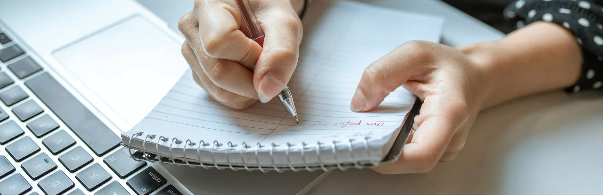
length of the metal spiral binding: 132 mm.
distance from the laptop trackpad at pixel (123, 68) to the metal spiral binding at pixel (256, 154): 163 mm.
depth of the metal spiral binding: 243 mm.
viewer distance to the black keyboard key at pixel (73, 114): 309 mm.
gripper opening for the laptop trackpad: 96 mm.
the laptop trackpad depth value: 350 mm.
